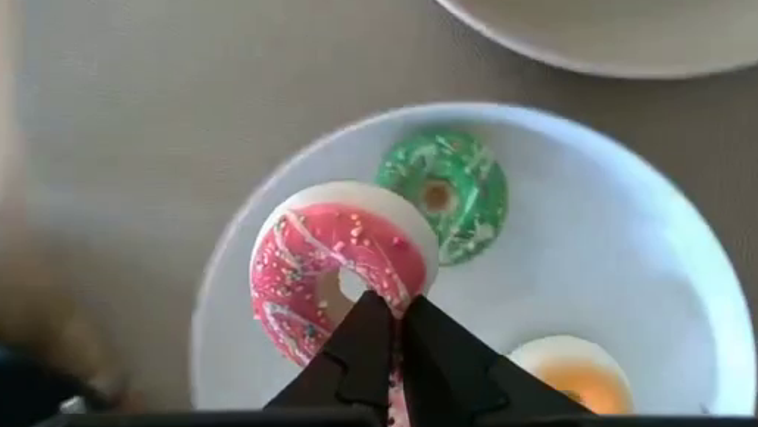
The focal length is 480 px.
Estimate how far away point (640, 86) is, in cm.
16.9
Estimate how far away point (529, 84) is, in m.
0.17
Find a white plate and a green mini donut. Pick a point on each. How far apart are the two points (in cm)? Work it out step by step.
White plate: pixel (632, 22), depth ~ 15.6 cm
Green mini donut: pixel (439, 170), depth ~ 16.4 cm
Difference in the image plane ~ 7.9 cm
Depth difference = 16.4 - 15.6 = 0.8 cm
Distance = sqrt(difference in the image plane**2 + depth difference**2) = sqrt(7.9**2 + 0.8**2) = 7.9 cm
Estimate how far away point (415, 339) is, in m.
0.09
